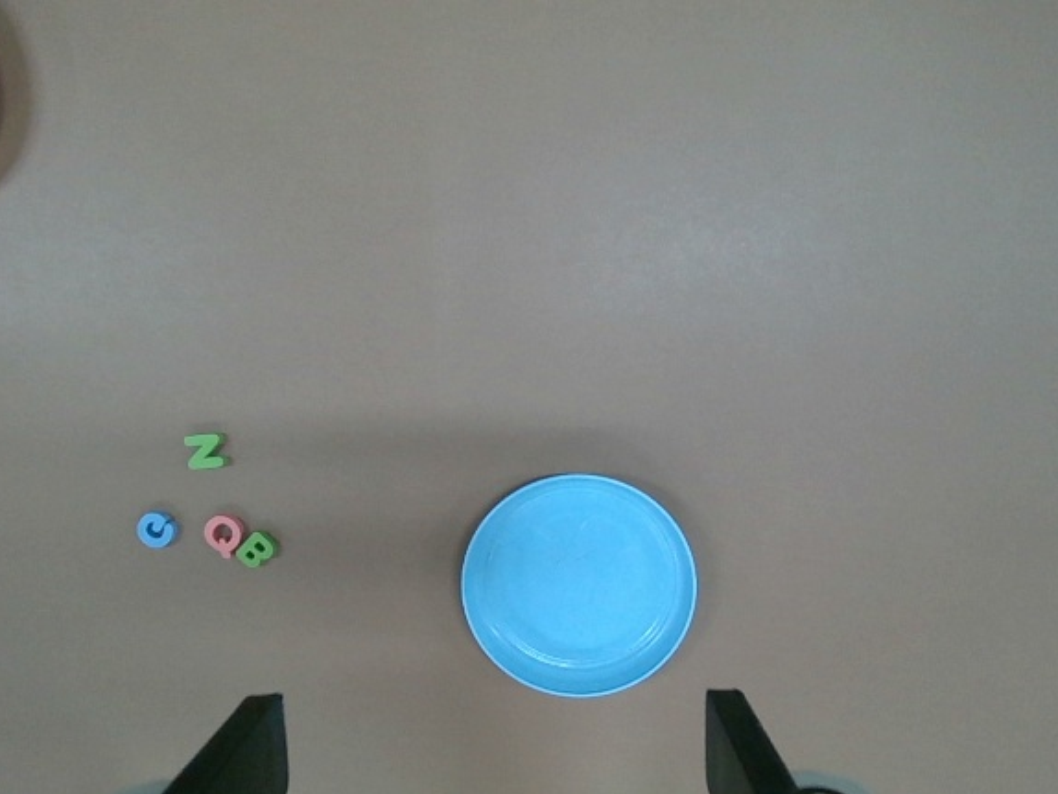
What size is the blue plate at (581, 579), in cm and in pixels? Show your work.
Actual size ≈ 19.6 cm
Opposite edges: (463, 585), (695, 585)
Size in the image = 695 − 463 = 232 px
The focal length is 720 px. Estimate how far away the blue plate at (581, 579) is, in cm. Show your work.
Distance from the camera = focal length × actual size ÷ size in the image = 720 × 19.6 ÷ 232 = 60.8 cm
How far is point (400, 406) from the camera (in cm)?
60.4
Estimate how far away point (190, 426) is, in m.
0.614
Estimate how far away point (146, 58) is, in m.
0.565
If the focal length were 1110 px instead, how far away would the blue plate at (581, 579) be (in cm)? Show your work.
Distance from the camera = focal length × actual size ÷ size in the image = 1110 × 19.6 ÷ 232 = 93.8 cm
